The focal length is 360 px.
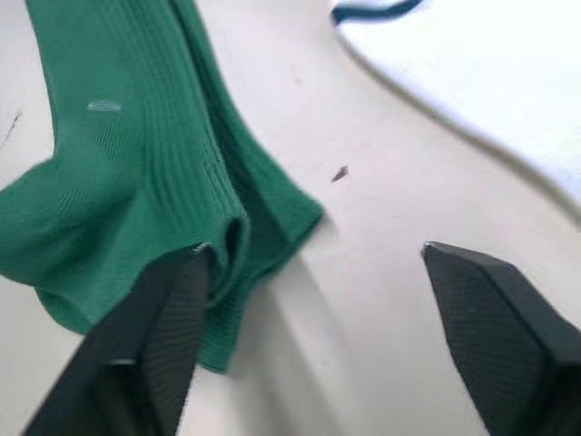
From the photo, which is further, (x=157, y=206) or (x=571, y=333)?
(x=157, y=206)

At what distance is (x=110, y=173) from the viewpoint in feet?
0.431

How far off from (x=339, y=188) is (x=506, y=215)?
0.059 m

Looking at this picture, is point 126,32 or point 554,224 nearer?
point 554,224

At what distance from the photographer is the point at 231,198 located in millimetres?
122

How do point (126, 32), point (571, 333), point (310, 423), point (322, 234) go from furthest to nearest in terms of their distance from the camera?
point (126, 32), point (322, 234), point (310, 423), point (571, 333)

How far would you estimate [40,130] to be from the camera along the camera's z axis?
0.551 ft

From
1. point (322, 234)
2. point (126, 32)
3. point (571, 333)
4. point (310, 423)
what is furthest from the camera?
point (126, 32)

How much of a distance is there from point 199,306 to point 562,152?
13.3 cm

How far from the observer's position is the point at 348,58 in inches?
6.08

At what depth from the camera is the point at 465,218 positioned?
124mm

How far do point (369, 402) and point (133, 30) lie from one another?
7.13 inches

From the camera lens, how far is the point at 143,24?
0.534ft

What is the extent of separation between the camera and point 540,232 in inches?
4.69

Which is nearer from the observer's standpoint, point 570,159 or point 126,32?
point 570,159

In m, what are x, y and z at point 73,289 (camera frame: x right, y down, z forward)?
(-0.075, 0.025, 0.123)

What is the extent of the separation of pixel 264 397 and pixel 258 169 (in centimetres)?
7.9

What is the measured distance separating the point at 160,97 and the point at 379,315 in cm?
12.3

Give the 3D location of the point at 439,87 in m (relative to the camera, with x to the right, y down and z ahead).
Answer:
(0.061, -0.052, 0.143)

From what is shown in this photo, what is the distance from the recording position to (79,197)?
4.73 inches

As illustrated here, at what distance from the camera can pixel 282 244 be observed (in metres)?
0.126

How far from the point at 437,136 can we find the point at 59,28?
0.602 feet

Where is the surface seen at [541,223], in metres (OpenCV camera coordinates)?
(0.086, 0.003, 0.120)
